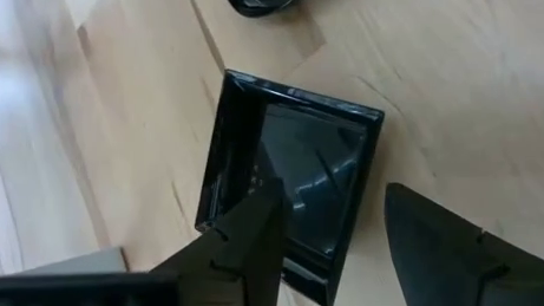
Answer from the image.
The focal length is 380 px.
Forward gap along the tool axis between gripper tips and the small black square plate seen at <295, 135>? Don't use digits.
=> One inch
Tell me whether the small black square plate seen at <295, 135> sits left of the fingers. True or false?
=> True
